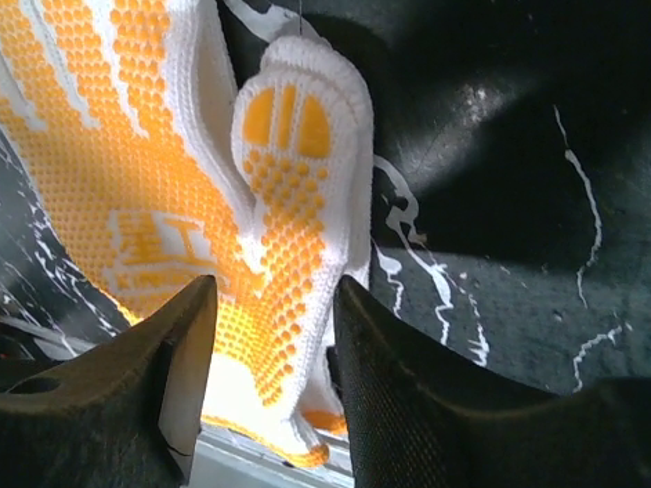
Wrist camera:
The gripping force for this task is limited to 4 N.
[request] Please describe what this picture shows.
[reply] The picture shows white knitted gloves with orange grip dots lying on a dark surface with white streaks, with two black gripper fingers in the foreground.
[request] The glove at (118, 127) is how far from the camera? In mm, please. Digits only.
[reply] 154
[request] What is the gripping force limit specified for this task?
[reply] 4 N
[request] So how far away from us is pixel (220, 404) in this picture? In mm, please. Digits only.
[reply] 220
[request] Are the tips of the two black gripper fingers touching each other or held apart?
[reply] Held apart
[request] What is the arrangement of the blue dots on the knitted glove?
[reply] The dots on the glove are orange rather than blue, and they are arranged in closely spaced rows.
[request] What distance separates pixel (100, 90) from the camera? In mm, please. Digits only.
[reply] 147
